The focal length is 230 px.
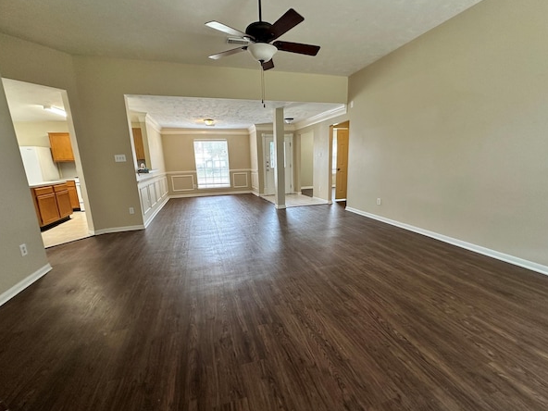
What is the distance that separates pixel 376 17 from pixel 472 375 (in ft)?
12.4

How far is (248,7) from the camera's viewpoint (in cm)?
278

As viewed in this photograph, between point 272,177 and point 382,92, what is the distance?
4772 mm

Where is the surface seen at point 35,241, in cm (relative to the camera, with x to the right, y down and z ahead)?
(-277, 42, 267)

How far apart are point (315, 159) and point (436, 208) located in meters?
4.20

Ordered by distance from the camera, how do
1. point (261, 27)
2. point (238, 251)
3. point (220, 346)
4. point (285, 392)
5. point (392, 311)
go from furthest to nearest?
point (238, 251) > point (261, 27) > point (392, 311) > point (220, 346) > point (285, 392)

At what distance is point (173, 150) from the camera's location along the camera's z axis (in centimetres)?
859

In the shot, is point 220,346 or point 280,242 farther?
point 280,242

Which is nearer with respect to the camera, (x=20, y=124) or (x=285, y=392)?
(x=285, y=392)

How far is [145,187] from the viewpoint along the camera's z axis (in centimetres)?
522

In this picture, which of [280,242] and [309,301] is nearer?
[309,301]

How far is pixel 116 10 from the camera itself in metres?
2.73

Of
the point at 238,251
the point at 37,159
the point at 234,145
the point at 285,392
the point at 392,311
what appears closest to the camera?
the point at 285,392

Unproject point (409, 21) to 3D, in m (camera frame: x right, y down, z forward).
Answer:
(1.80, -2.44, 3.21)

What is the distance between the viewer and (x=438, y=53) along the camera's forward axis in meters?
3.41

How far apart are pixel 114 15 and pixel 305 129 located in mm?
5742

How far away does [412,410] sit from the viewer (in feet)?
3.79

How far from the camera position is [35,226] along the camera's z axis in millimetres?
2681

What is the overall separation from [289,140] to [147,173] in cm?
483

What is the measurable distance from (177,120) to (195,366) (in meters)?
7.06

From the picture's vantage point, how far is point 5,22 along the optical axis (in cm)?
283

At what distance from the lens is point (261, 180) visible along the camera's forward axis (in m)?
8.49

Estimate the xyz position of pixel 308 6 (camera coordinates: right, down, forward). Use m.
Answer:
(0.40, -2.31, 2.80)
